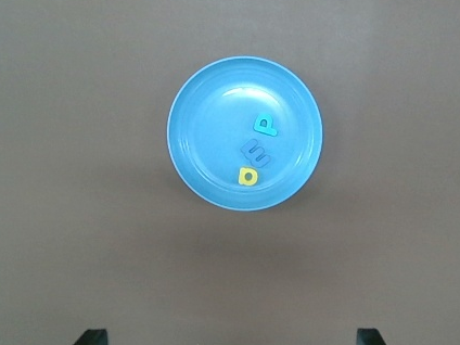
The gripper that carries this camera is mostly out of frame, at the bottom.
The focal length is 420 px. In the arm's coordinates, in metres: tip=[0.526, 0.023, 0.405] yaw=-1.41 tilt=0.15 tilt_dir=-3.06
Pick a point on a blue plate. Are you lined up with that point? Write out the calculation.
Blue plate: pixel (243, 119)
Where the gripper would land: (255, 154)
Gap right in the image ≈ -0.015 m
Gap up in the image ≈ 0.044 m
Image right, in the arm's axes = (cos(yaw), sin(yaw)) = (cos(-1.41), sin(-1.41)) = (0.160, -0.987)
Image up, in the arm's axes = (-sin(yaw), cos(yaw)) = (0.987, 0.160)
Move = gap right · image right + gap up · image up = -0.015 · (0.160, -0.987) + 0.044 · (0.987, 0.160) = (0.041, 0.022) m
New position = tip + move = (0.526, 0.023) + (0.041, 0.022) = (0.567, 0.045) m
Length of the move = √(0.041² + 0.022²) = 0.047 m
Lined up (within 0.02 m)? 0.047 ≥ 0.02, so no
